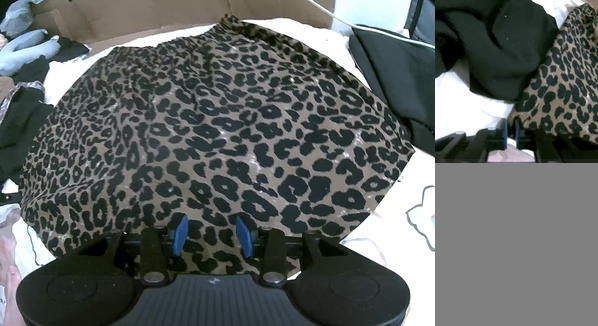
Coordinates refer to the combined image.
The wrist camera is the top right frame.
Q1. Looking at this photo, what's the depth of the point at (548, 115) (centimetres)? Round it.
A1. Somewhere near 18 centimetres.

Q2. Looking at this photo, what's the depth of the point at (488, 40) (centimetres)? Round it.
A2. Somewhere near 16 centimetres.

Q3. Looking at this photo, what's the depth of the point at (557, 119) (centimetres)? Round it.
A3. Somewhere near 18 centimetres.

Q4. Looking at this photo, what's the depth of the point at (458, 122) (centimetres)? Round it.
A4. Somewhere near 14 centimetres.

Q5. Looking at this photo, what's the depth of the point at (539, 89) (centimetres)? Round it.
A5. Somewhere near 18 centimetres.

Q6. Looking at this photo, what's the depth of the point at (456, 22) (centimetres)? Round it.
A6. Somewhere near 13 centimetres.

